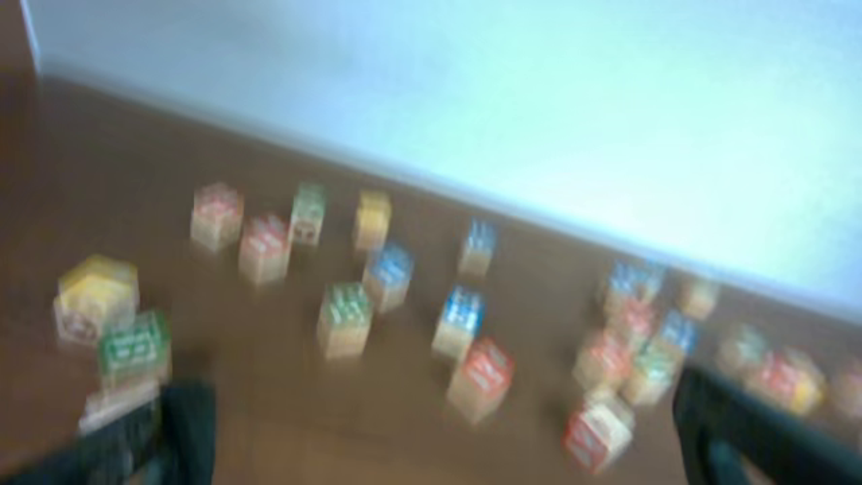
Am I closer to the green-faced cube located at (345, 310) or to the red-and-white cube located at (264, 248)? green-faced cube
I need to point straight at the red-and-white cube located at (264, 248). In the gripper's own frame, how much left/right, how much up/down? 137 mm left and 90 mm down
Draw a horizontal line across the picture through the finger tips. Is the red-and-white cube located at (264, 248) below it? no
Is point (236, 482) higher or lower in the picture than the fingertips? lower
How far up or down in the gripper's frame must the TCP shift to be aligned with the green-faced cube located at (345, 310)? 117 mm down
